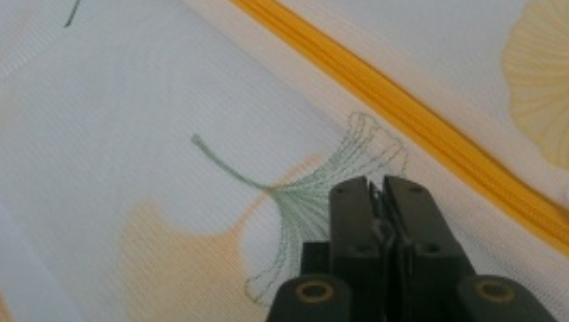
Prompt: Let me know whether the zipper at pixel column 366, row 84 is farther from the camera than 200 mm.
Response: No.

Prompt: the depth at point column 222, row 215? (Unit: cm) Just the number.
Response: 13

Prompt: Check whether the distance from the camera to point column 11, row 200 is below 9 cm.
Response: No.

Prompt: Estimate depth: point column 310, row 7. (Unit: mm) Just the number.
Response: 152

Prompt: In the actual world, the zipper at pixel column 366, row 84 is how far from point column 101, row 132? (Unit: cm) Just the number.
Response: 8

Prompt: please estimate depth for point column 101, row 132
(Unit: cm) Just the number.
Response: 15

